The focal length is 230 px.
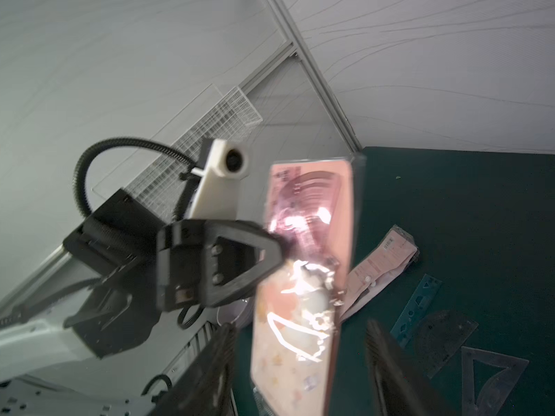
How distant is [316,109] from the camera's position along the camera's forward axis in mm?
728

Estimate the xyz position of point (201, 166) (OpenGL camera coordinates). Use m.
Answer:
(-0.075, 0.039, -0.239)

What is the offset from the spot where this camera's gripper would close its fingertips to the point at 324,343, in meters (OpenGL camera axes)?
(0.023, -0.029, -0.048)

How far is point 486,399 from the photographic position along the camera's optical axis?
0.268 metres

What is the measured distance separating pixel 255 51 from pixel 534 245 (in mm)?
687

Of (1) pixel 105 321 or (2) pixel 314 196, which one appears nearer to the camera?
(2) pixel 314 196

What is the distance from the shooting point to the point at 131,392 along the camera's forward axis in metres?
0.676

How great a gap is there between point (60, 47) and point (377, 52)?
2.085ft

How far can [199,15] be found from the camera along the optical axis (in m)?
0.547

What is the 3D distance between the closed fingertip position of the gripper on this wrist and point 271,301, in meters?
0.086

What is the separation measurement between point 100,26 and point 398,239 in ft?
2.368

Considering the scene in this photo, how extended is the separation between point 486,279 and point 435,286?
72mm

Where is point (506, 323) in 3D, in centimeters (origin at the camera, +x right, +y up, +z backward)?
(31.3, -14.7, -29.8)

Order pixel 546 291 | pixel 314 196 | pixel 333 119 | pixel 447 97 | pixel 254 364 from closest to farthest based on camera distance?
1. pixel 314 196
2. pixel 254 364
3. pixel 546 291
4. pixel 447 97
5. pixel 333 119

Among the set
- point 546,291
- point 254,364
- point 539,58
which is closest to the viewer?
point 254,364

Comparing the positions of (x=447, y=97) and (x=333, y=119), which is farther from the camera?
(x=333, y=119)

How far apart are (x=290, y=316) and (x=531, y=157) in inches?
22.74

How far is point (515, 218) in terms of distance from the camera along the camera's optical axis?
37.3 cm

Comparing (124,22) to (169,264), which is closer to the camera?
(169,264)

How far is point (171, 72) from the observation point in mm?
546

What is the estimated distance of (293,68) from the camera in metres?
0.671

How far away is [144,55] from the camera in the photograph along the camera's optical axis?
1.706 ft

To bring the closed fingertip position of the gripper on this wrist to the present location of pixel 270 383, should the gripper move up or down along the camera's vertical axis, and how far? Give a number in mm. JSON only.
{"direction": "down", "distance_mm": 72}

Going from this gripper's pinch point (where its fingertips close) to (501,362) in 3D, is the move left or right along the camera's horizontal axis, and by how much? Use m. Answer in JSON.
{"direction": "right", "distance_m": 0.277}

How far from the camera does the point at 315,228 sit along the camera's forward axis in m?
0.162

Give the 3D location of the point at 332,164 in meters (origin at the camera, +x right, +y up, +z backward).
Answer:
(0.038, 0.027, -0.156)

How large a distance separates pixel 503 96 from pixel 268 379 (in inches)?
21.79
